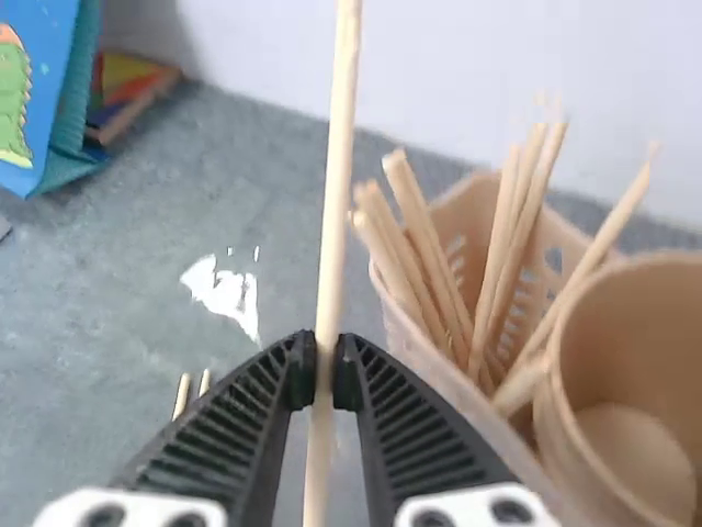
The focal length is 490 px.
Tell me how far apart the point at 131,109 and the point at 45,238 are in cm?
16.9

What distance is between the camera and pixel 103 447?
13.04 inches

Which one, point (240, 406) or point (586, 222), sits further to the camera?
point (586, 222)

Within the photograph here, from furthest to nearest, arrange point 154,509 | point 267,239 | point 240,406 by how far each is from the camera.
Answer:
point 267,239 > point 240,406 > point 154,509

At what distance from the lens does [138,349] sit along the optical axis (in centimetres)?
37.3

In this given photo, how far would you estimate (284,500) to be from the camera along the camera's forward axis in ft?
0.981

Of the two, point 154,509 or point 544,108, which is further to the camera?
point 544,108

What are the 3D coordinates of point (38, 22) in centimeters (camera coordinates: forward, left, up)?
(42.0, 27.6, 20.6)

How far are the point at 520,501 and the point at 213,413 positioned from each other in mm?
58

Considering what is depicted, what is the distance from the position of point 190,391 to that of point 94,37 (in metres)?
0.313

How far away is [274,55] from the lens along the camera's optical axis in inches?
18.06

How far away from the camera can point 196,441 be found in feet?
0.298

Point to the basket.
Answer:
(483, 254)

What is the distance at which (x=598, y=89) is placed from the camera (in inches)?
13.09

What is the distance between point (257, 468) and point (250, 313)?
0.993ft

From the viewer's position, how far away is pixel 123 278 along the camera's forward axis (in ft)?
1.368

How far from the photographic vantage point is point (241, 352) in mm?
362

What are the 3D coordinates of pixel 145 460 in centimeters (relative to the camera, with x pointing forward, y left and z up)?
(8.4, 3.6, -3.3)
